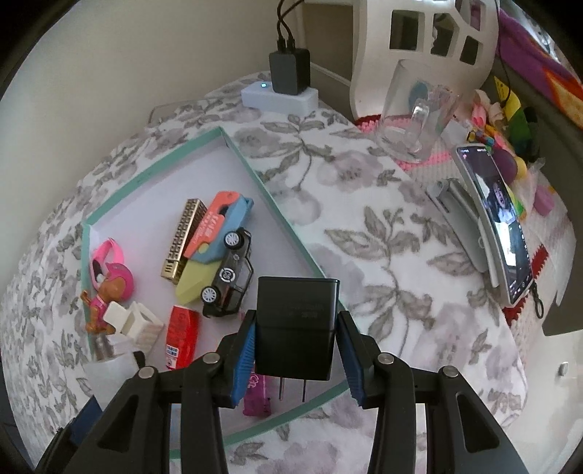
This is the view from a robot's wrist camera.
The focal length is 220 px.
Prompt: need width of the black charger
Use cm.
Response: My estimate is 3.8 cm.

